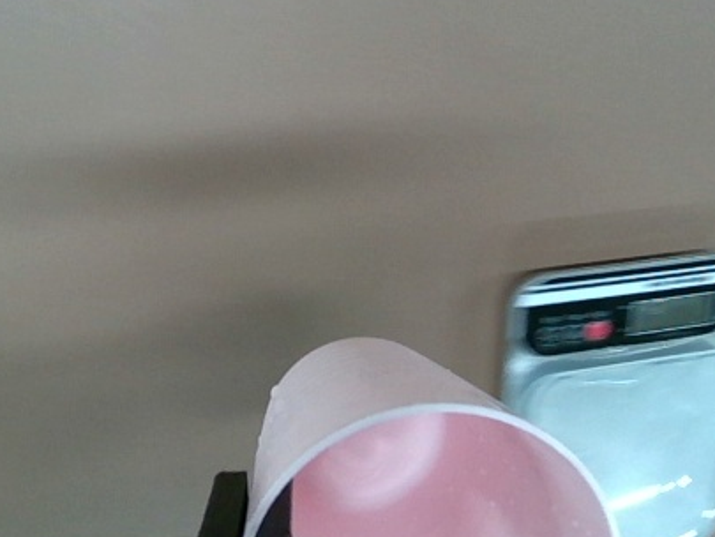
**Need to know the nearer one: the spot at pixel (504, 196) or the spot at pixel (152, 68).**
Going with the spot at pixel (152, 68).

**please estimate depth for the spot at pixel (281, 179)
I need it in meters.**
It's roughly 0.344 metres from the lens.

**Let me check the distance from the spot at pixel (451, 272) to the spot at pixel (152, 68). I need it in meters.**
Looks like 0.192 metres.

**I'm trying to figure out if the spot at pixel (451, 272) or the spot at pixel (362, 39) is closer to the camera. Which?**
The spot at pixel (362, 39) is nearer.

